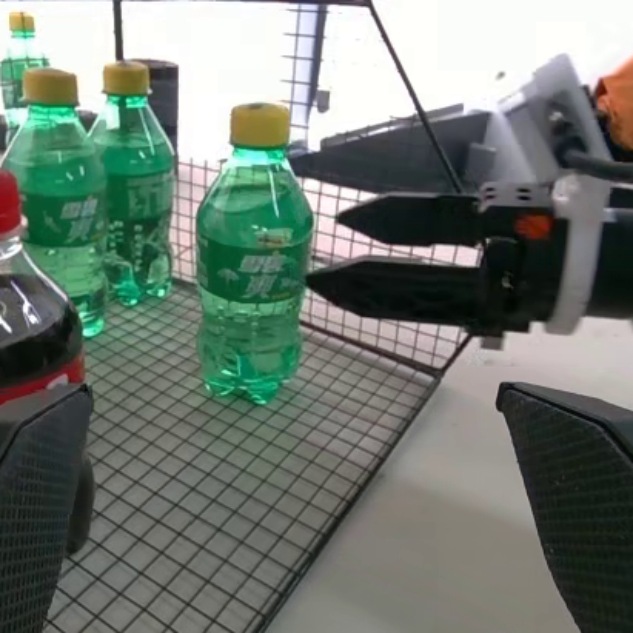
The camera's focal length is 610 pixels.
will need to grip the bottle located at (253, 265), how wide is it
Round it.
6cm.

How far does the bottle located at (253, 265) extend at its longest? Round it.
16cm.

